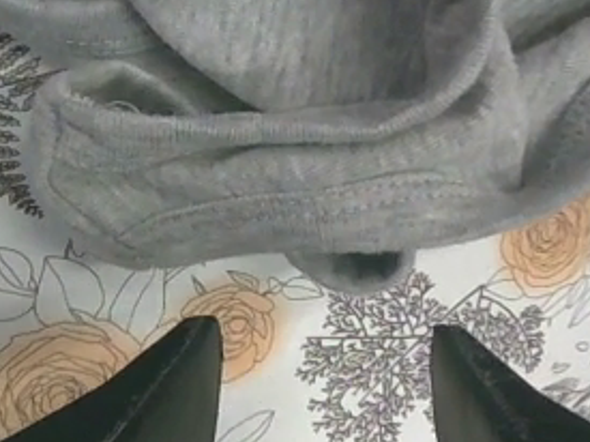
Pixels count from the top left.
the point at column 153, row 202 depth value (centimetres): 16
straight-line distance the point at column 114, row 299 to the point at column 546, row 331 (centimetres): 14
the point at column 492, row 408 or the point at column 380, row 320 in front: point at column 492, row 408
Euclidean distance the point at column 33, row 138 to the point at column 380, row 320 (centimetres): 12
